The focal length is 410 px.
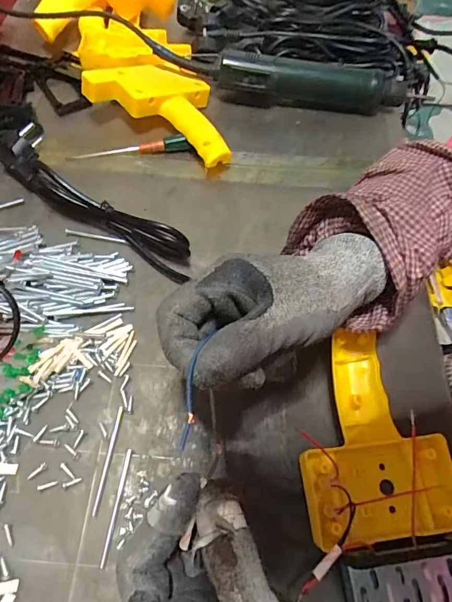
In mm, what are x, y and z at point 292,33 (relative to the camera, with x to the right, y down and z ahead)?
(79, -319, 488)

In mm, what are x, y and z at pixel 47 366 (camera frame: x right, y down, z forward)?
(-135, 50, 310)

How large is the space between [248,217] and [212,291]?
20.6cm

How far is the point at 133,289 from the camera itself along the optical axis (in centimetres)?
35.5

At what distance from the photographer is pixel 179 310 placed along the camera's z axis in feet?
0.692

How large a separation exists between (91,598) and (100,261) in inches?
9.62

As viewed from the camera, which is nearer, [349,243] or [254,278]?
[254,278]

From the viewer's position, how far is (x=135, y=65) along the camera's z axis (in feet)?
1.493

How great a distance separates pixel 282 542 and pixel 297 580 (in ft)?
0.074

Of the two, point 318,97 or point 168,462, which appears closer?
point 168,462

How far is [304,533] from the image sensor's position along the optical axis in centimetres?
27.4

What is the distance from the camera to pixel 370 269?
10.06 inches

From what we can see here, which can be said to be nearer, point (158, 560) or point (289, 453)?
point (158, 560)

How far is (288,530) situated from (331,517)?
0.101 ft

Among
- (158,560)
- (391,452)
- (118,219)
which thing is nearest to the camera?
(158,560)

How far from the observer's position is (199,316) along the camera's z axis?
215mm

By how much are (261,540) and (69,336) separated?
203 mm

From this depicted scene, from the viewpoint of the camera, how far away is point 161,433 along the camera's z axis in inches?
11.86

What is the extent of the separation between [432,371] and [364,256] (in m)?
0.146

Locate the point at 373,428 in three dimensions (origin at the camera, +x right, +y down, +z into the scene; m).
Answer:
(0.104, 0.089, 0.287)

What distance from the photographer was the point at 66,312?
33.6 cm

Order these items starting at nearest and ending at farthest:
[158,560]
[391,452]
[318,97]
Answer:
1. [158,560]
2. [391,452]
3. [318,97]

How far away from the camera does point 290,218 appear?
39.5 centimetres
